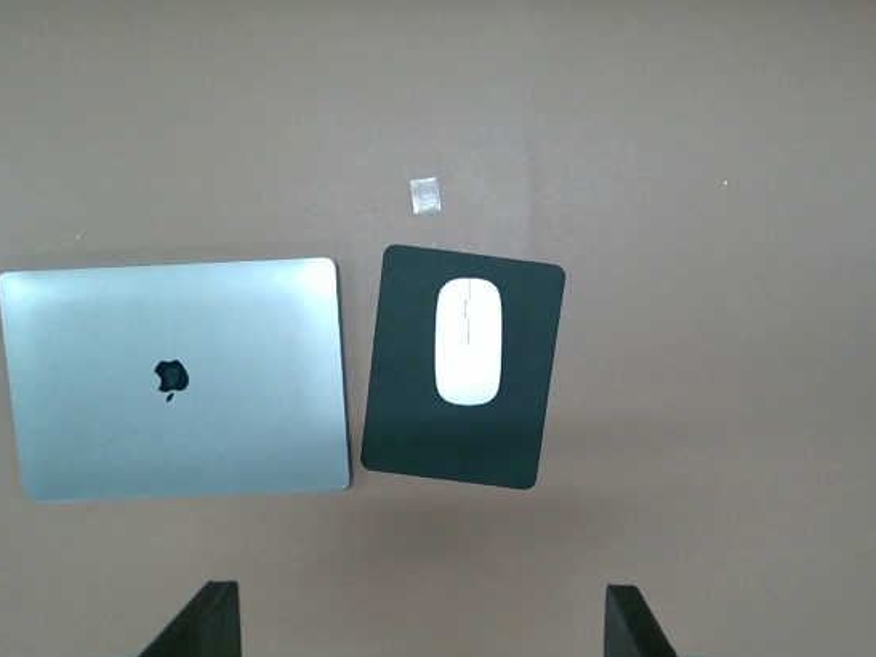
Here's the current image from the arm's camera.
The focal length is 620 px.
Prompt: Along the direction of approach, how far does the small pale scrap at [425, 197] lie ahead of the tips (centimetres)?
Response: 39.8

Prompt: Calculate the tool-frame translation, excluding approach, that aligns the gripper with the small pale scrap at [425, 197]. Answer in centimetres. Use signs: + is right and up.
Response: (-2.4, 17.4)

